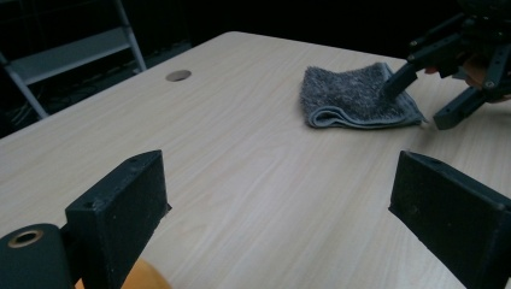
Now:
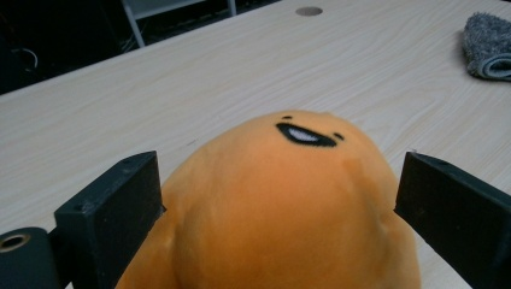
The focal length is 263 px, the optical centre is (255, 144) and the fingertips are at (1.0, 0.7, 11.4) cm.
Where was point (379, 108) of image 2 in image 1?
[228, 176]
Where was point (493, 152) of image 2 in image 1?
[317, 204]
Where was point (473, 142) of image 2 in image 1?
[303, 197]
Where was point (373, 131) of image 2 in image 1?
[219, 205]
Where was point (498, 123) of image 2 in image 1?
[324, 172]
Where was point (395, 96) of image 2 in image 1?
[244, 160]
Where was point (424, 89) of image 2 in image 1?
[269, 147]
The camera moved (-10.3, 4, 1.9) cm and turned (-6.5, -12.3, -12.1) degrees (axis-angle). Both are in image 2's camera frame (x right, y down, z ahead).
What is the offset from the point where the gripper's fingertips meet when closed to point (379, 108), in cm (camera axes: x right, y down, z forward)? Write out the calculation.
Same point in image 1: (228, 176)
Lens distortion: small
With the camera's turn undone = (228, 176) rotated by (6.5, 12.3, 12.1) degrees = (281, 146)
Disparity in x = 281 - 379 = -98 px
Pixels from centre = 281 - 255 = 26 px
Depth = (focal length * move right - pixels from centre * move ahead) / disparity = (263 * (-10.3) - 26 * 1.9) / (-98) = (-2708.9 - 49.4) / (-98) = -2758.3 / (-98) = 28.1 cm
Right of the camera = (x - centre x) * depth / focal length = (379 - 255) * 28.1 / 263 = 13.2 cm
Down from the camera = (y - centre y) * depth / focal length = (108 - 144) * 28.1 / 263 = -3.8 cm
From the fingertips = (right, down, depth) - fingertips = (13.2, -3.8, 28.1) - (1.0, 0.7, 11.4) = (12.2, -4.5, 16.7) cm
Between the fingers? no
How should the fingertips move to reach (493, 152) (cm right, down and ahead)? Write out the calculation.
Same point in image 1: (317, 204)
Lens distortion: small
With the camera's turn undone = (317, 204) rotated by (6.5, 12.3, 12.1) degrees = (366, 195)
Disparity in x = 366 - 493 = -127 px
Pixels from centre = 366 - 255 = 111 px
Depth = (focal length * move right - pixels from centre * move ahead) / disparity = (263 * (-10.3) - 111 * 1.9) / (-127) = (-2708.9 - 210.9) / (-127) = -2919.8 / (-127) = 23.0 cm
Right of the camera ≈ 21.1 cm
Down from the camera ≈ 0.7 cm
From the fingertips = (right, down, depth) - fingertips = (21.1, 0.7, 23.0) - (1.0, 0.7, 11.4) = (20.1, 0.0, 11.6) cm
Between the fingers? no
